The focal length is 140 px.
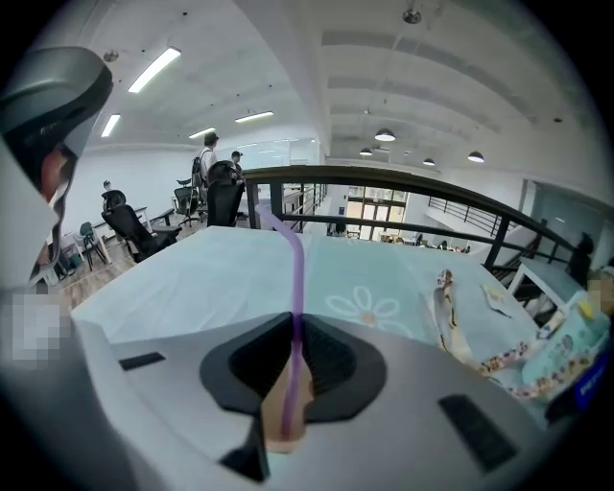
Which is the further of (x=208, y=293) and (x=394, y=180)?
(x=394, y=180)

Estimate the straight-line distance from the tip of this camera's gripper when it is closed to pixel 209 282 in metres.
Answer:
0.282

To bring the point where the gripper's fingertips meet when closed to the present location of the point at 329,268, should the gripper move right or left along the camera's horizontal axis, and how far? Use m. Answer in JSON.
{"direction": "right", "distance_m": 0.075}

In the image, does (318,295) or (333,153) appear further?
(333,153)

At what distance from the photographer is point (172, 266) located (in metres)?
0.341

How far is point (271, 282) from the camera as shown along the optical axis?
304 mm

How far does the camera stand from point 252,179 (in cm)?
66.5

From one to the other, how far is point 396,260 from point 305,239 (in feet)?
1.001

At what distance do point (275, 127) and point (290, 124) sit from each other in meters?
0.487

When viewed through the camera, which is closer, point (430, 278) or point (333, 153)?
point (430, 278)

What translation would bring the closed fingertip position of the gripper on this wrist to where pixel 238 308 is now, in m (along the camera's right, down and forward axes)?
(-0.108, 0.063, 0.130)

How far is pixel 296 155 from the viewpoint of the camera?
15.255 ft

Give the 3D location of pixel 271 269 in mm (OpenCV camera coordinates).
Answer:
(-74, 63, 346)

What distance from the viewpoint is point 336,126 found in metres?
4.801

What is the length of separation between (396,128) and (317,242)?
6.644 meters

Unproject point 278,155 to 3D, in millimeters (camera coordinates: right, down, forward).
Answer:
(-791, -2969, 4382)

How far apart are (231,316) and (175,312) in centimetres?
12.3

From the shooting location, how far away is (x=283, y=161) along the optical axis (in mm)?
4438

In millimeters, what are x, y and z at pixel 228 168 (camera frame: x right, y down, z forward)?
(-499, -516, 856)

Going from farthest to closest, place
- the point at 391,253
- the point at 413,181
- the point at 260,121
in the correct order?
1. the point at 260,121
2. the point at 413,181
3. the point at 391,253

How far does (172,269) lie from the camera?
325 millimetres

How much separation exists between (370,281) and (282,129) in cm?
544.5

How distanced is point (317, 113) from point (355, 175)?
8.384ft

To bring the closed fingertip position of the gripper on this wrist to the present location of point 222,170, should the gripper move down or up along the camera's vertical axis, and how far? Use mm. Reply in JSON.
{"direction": "up", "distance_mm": 539}

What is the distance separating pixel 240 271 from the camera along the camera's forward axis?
1.103ft

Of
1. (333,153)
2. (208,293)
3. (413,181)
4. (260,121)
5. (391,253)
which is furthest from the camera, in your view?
(333,153)

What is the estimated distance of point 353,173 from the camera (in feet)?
1.821
